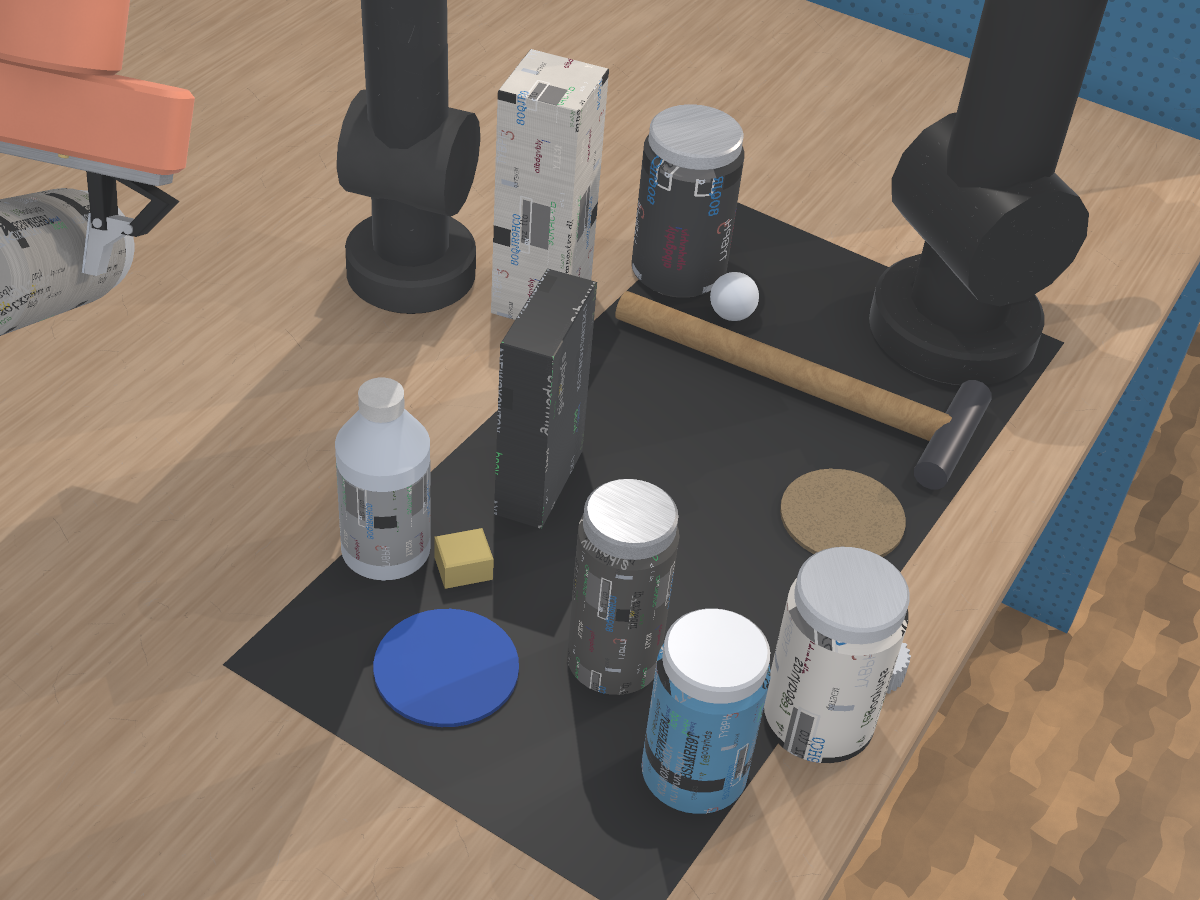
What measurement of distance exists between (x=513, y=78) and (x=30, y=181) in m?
0.498

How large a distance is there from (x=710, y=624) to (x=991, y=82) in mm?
485

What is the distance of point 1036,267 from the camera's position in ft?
4.239

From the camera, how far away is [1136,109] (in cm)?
166.8

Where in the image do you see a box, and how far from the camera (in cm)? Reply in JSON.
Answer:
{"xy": [543, 396], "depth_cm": 111.5}

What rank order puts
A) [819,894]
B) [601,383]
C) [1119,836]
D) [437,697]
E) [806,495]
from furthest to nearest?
[1119,836]
[601,383]
[806,495]
[437,697]
[819,894]

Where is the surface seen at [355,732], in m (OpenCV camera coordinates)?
(-0.159, 0.183, 1.066)

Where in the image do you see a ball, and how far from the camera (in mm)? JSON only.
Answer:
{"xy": [734, 296], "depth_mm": 1364}

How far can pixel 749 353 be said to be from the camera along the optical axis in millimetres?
1331

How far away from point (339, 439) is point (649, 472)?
0.264m

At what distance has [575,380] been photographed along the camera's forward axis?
1.173 meters

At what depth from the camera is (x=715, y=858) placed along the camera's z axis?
101.8 centimetres

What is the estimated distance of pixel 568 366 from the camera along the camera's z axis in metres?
1.140

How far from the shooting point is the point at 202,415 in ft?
4.157

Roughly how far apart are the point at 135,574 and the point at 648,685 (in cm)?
36.7

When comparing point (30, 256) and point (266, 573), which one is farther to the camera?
point (266, 573)

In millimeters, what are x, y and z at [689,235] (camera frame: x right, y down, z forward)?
(74, -177, 1357)

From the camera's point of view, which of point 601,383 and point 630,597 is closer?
point 630,597

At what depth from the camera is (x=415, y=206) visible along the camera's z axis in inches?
51.82
